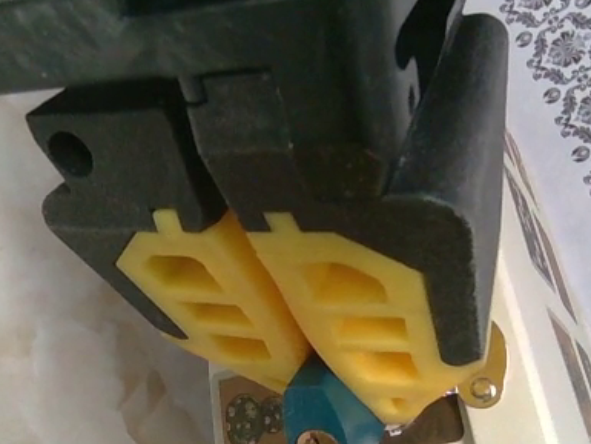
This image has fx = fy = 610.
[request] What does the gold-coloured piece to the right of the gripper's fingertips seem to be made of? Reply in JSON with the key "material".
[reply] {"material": "metal"}
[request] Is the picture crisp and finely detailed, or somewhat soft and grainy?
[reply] Somewhat soft and grainy
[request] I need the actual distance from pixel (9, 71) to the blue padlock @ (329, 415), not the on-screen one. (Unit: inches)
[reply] Around 2.7 inches, point to point.
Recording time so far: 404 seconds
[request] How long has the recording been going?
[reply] 404 seconds
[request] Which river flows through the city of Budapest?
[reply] The Danube
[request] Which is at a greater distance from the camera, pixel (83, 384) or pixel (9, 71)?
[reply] The more distant is pixel (83, 384).
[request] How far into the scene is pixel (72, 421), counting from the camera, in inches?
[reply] About 7.0 inches.
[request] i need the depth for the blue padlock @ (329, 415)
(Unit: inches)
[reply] It's 3.8 inches away.
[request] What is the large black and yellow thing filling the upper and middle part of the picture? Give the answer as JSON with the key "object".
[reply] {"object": "gripper"}
